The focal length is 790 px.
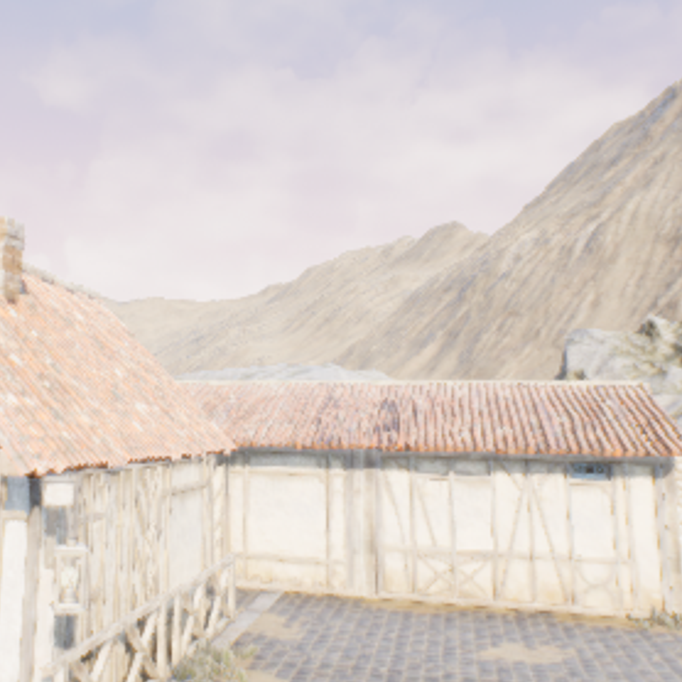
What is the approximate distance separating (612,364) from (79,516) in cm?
2222

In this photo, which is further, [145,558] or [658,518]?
[658,518]

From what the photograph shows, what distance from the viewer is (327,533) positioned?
16995mm

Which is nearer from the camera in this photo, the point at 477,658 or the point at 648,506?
the point at 477,658

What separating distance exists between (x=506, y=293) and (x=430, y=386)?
1942 inches

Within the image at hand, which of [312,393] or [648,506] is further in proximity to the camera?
[312,393]

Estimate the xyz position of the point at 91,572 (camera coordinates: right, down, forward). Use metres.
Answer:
(-2.93, 2.68, 9.01)

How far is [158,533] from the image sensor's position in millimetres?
11069

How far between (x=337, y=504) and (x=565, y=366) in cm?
1455

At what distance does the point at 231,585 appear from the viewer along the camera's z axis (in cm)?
1391

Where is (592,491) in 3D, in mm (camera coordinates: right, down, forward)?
(4708, 2854, 16443)

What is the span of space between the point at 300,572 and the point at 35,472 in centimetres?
1036

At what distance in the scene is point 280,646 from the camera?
42.2 ft

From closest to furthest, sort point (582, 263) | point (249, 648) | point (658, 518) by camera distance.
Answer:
point (249, 648)
point (658, 518)
point (582, 263)

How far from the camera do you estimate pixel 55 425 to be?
856 centimetres

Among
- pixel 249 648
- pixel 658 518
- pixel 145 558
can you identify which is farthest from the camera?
pixel 658 518

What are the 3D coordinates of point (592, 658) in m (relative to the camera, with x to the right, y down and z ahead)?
(3.72, 4.82, 13.24)

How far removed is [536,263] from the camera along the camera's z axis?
225ft

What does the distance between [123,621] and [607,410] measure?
11977 mm

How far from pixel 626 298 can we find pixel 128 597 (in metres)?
50.9

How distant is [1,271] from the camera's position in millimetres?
10631

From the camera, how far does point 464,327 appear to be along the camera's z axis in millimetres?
67803

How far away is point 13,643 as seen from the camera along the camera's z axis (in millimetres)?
8143
